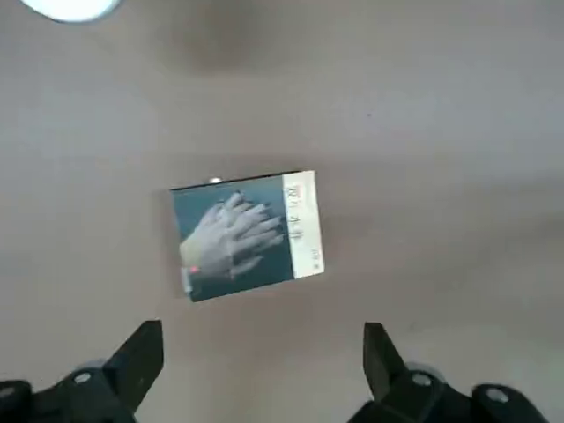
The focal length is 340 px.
### Calculate the distance from the spot at pixel (x=254, y=386) to the book located at (x=247, y=235). Answer in a sentence.
Between the spot at pixel (x=254, y=386) and the book located at (x=247, y=235), the distance is 27.3 cm.

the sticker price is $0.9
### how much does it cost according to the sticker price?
$0.9

### Give me the range from the camera to the book located at (x=247, y=235). Answer in a sentence.
Relative to the camera, the book located at (x=247, y=235) sits at a depth of 50.0 cm.

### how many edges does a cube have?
12 edges

### Is the spot at pixel (x=68, y=162) or is the spot at pixel (x=525, y=209) the farther one from the camera? Answer in a sentence.
Of the spot at pixel (x=68, y=162) and the spot at pixel (x=525, y=209), the one sitting further away is the spot at pixel (x=525, y=209).

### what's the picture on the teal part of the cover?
a pair of white gloves or hands

### i need the depth for the spot at pixel (x=4, y=247)
Answer in a sentence.
Along the camera's viewing axis, the spot at pixel (x=4, y=247) is 44.7 cm out.

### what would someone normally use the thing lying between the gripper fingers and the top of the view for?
reading

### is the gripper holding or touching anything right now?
no, the gripper isn't holding or touching anything.

